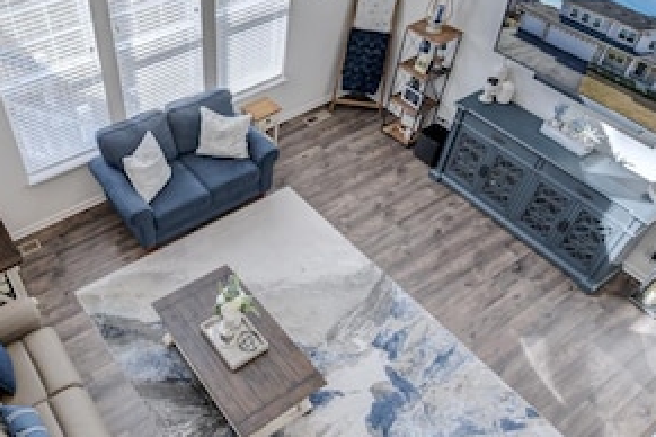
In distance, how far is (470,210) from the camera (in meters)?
5.66

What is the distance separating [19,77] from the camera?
4.03 metres

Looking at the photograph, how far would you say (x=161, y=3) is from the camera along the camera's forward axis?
457 centimetres

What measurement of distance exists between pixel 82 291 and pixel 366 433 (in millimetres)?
2421

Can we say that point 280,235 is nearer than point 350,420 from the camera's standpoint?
No

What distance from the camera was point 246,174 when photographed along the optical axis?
508 cm

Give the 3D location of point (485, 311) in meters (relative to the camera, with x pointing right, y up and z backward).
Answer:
(1.15, -0.73, -4.88)

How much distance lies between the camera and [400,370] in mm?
4393

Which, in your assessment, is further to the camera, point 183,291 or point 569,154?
point 569,154

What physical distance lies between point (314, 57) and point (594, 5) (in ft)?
8.17

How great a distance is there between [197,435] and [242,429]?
18.2 inches

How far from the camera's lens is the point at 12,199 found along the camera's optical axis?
4.50 meters

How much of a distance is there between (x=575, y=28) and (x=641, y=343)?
2371mm

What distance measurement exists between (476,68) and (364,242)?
1.94m

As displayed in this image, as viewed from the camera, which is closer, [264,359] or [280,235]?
[264,359]

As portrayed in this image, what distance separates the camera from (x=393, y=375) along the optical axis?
4.36 metres

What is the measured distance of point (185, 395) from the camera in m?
4.00

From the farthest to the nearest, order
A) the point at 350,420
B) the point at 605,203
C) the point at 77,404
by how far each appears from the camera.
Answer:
the point at 605,203 → the point at 350,420 → the point at 77,404

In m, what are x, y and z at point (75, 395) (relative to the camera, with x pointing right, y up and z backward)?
(-1.59, -1.11, -3.40)

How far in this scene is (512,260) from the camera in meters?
5.30

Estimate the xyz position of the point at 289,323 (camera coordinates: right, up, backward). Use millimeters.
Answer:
(-336, -810, -4525)

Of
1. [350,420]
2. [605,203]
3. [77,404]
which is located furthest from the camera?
[605,203]

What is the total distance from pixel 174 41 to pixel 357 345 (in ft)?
9.53
